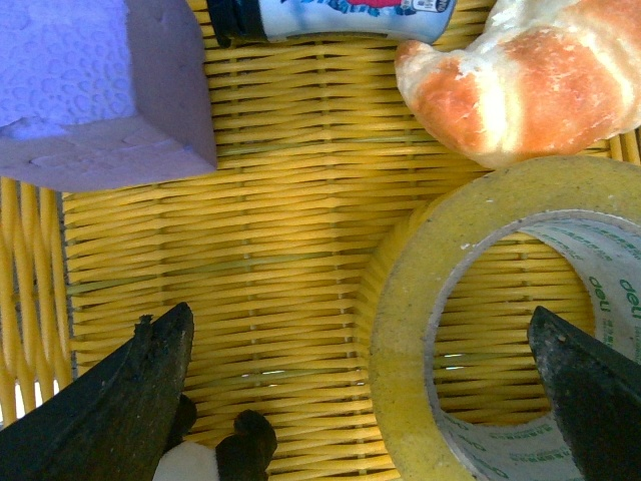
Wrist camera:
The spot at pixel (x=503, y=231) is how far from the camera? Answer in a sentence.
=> The camera's distance to the spot at pixel (x=503, y=231) comes out to 106 millimetres.
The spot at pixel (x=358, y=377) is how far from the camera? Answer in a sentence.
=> The camera's distance to the spot at pixel (x=358, y=377) comes out to 152 millimetres.
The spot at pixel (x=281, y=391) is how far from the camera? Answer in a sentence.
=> The camera's distance to the spot at pixel (x=281, y=391) comes out to 151 millimetres.
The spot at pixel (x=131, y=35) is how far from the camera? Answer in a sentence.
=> The camera's distance to the spot at pixel (x=131, y=35) comes out to 94 millimetres.
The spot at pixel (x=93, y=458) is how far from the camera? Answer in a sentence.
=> The camera's distance to the spot at pixel (x=93, y=458) comes out to 64 millimetres.
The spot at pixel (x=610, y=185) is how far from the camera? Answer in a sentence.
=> The camera's distance to the spot at pixel (x=610, y=185) comes out to 106 millimetres.
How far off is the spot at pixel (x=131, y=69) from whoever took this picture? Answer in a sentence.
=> The depth of the spot at pixel (x=131, y=69) is 91 millimetres.
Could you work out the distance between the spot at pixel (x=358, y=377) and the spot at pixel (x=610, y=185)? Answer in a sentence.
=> The spot at pixel (x=358, y=377) and the spot at pixel (x=610, y=185) are 102 millimetres apart.
